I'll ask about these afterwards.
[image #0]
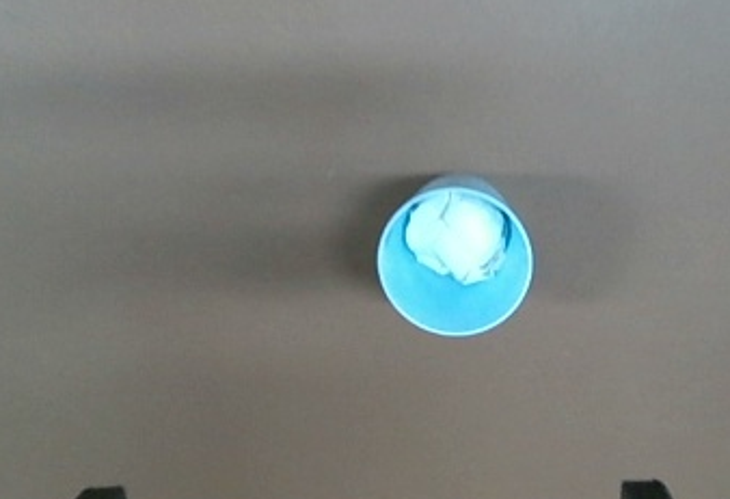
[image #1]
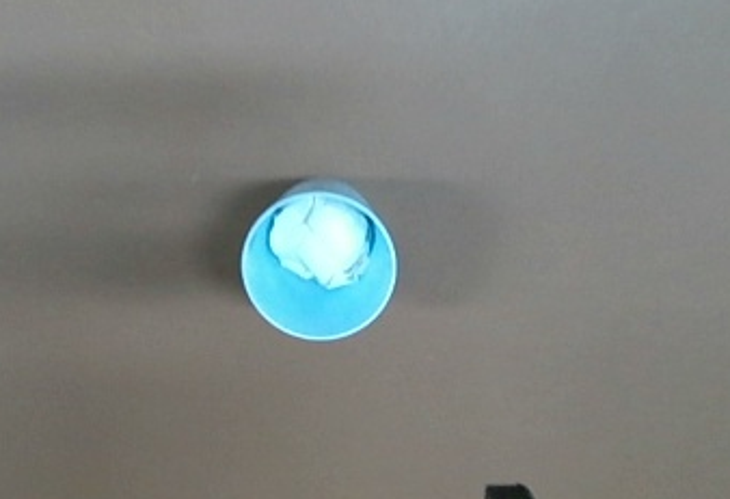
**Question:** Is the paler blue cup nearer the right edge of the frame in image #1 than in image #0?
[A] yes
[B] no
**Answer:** [B]

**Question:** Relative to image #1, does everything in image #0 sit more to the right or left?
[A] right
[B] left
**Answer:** [A]

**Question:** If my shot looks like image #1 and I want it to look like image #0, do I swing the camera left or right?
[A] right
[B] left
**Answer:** [B]

